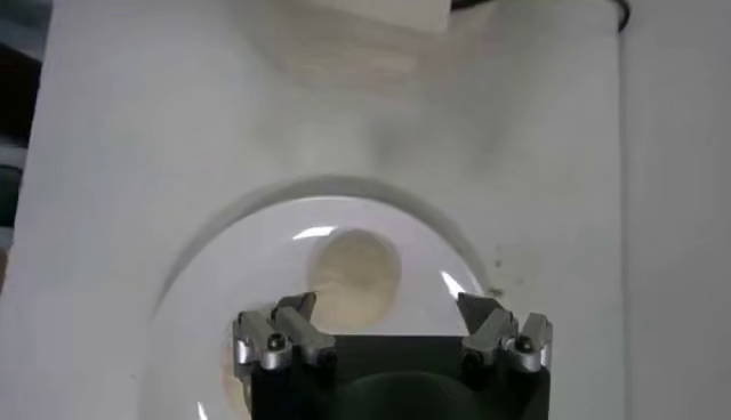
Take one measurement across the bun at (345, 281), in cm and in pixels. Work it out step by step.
Physical size ≈ 8.1 cm
Endpoints: (310, 281), (399, 281)
Size in the image = 399 - 310 = 89 px
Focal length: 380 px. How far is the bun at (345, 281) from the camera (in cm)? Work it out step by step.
Depth = focal length × physical size / size in the image = 380 × 8.1 / 89 = 34.6 cm
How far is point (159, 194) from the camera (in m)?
0.33
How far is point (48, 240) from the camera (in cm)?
31.6
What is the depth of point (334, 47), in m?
0.37
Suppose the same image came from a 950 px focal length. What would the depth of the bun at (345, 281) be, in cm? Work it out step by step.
Depth = focal length × physical size / size in the image = 950 × 8.1 / 89 = 86.5 cm
